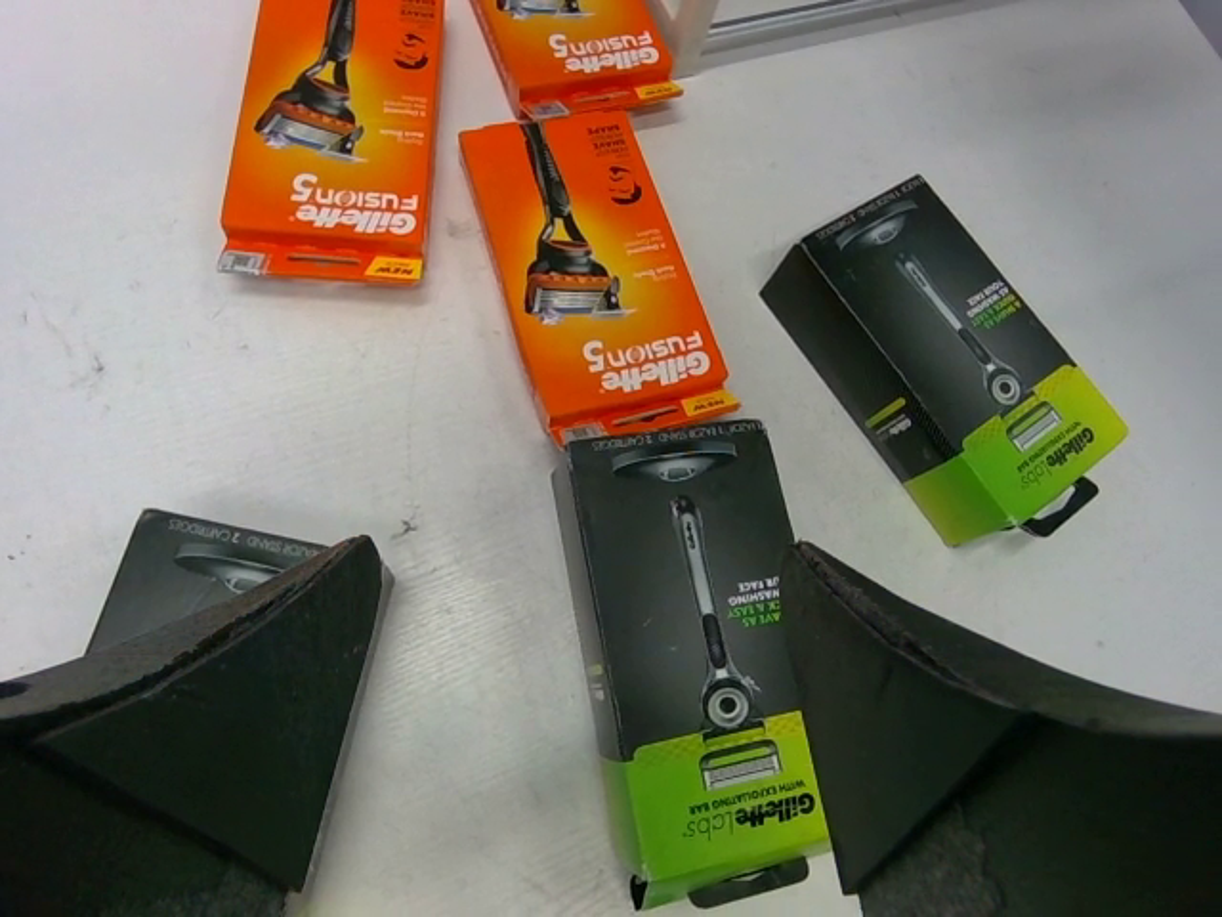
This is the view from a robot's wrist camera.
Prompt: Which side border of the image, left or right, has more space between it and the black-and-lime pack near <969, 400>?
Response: Left.

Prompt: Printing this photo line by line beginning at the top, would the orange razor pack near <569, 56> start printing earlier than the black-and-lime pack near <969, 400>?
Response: Yes.

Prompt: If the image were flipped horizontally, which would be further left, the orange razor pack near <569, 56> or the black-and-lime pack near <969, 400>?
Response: The black-and-lime pack.

